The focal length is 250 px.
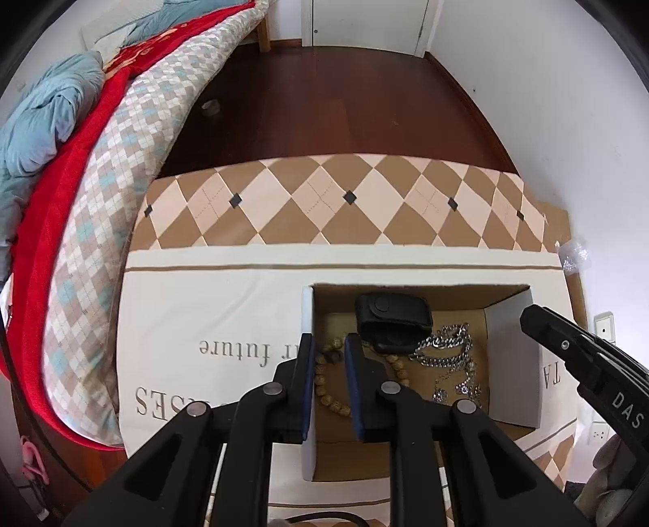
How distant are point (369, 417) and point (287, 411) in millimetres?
27

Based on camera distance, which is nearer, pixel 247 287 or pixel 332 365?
pixel 332 365

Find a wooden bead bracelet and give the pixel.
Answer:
(320,385)

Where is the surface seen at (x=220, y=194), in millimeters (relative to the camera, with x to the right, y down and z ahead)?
(-117, -89, 248)

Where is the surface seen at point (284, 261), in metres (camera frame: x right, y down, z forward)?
(-0.038, -0.012, 0.226)

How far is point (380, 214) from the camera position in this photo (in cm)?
24.5

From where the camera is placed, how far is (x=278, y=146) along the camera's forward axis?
0.87 meters

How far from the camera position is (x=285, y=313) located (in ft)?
0.69

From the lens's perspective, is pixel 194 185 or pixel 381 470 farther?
pixel 194 185

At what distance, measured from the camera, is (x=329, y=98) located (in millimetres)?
995

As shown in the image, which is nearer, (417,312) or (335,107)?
(417,312)

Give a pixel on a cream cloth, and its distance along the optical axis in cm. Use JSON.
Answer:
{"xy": [211, 308], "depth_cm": 21.0}

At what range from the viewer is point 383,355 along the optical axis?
0.20 metres

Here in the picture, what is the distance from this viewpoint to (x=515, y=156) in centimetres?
78.5

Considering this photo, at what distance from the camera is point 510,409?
0.15 m

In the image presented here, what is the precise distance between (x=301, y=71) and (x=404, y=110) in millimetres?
670

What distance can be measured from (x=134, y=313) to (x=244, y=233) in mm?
149

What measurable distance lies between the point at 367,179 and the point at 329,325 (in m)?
0.16

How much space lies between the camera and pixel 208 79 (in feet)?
1.47

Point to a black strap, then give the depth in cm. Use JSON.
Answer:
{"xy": [391, 320], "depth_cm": 15.2}

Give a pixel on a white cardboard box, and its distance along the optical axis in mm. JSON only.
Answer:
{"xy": [513, 365], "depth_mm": 161}
